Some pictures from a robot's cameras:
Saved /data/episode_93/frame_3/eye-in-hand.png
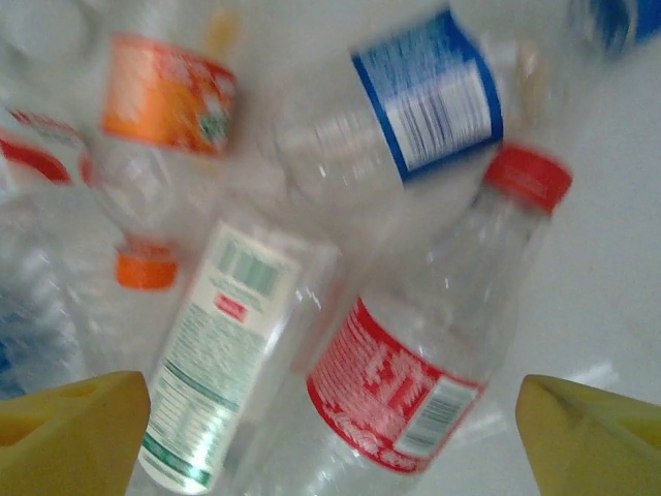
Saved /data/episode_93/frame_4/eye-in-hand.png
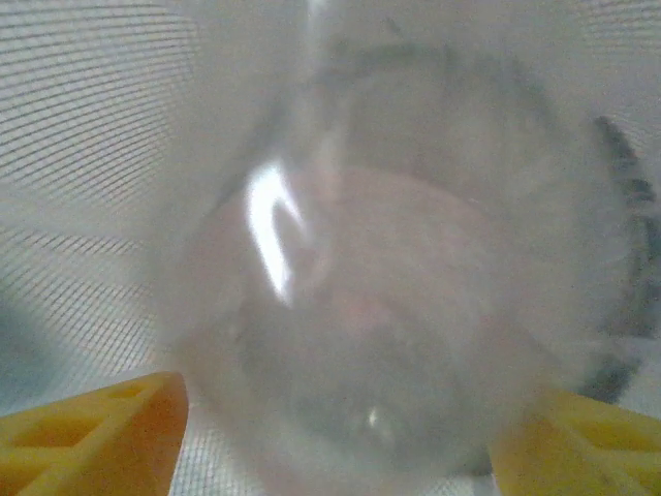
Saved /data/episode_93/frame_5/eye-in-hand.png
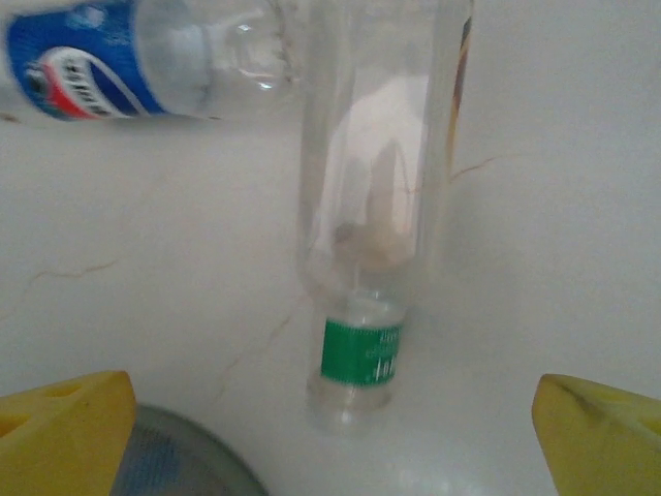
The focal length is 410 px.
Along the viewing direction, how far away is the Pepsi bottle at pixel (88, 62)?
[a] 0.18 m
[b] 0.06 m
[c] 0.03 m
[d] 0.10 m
a
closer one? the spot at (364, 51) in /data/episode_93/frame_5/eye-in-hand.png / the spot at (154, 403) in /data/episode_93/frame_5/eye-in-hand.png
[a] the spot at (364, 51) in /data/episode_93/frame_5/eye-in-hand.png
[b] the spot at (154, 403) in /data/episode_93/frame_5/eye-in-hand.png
a
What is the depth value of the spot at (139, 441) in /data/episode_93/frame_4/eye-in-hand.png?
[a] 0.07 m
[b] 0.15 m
a
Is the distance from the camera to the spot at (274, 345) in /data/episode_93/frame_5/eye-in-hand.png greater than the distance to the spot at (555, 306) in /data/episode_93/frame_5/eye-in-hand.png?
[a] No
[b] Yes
b
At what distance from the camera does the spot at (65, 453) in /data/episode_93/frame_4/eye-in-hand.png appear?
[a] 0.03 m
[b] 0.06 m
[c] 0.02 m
b
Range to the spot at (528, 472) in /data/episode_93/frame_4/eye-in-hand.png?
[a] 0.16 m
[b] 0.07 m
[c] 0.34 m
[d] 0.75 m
b
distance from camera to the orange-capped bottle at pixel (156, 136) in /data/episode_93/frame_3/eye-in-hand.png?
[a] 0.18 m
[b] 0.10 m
a
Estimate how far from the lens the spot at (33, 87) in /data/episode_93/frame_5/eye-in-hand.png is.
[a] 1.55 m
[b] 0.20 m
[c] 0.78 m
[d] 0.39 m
b
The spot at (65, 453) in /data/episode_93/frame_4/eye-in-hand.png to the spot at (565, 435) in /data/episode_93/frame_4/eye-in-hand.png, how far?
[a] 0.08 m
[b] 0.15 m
a
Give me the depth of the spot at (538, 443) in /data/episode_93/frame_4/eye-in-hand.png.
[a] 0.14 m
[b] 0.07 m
b
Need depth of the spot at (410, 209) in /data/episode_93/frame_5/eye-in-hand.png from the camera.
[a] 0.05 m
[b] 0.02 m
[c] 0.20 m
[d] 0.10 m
c
